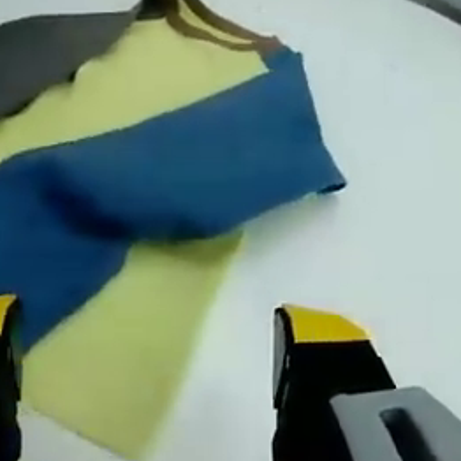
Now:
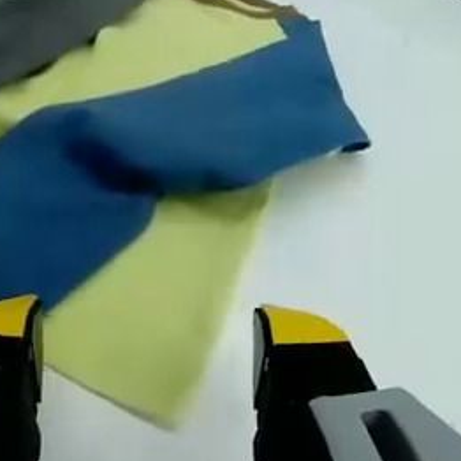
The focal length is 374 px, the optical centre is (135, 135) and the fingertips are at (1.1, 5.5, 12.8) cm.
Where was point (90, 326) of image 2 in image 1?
[64, 367]
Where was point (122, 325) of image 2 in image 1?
[94, 366]
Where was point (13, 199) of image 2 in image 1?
out of view
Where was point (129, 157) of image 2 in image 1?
[103, 203]
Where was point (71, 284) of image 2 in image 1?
[45, 327]
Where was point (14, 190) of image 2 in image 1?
out of view
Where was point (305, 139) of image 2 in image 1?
[280, 182]
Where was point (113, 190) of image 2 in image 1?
[87, 236]
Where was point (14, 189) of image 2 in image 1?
out of view
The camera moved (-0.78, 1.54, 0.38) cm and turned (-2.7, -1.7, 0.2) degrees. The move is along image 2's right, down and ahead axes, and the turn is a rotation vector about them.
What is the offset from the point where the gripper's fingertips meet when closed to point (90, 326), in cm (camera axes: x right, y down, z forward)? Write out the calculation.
In image 1: (64, 367)
Lens distortion: too large to triangulate
Depth ~ 13.7 cm
Right of the camera ~ -1.8 cm
Down from the camera ~ 7.8 cm
Offset = (right, down, depth) - fingertips = (-1.8, 7.8, 13.7) - (1.1, 5.5, 12.8) = (-2.9, 2.3, 0.9) cm
Between the fingers? no
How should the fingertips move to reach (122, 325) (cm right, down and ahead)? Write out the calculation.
In image 1: (94, 366)
Lens distortion: too large to triangulate
Depth ~ 13.8 cm
Right of the camera ~ -0.5 cm
Down from the camera ~ 7.8 cm
Offset = (right, down, depth) - fingertips = (-0.5, 7.8, 13.8) - (1.1, 5.5, 12.8) = (-1.6, 2.3, 1.0) cm
Between the fingers? no
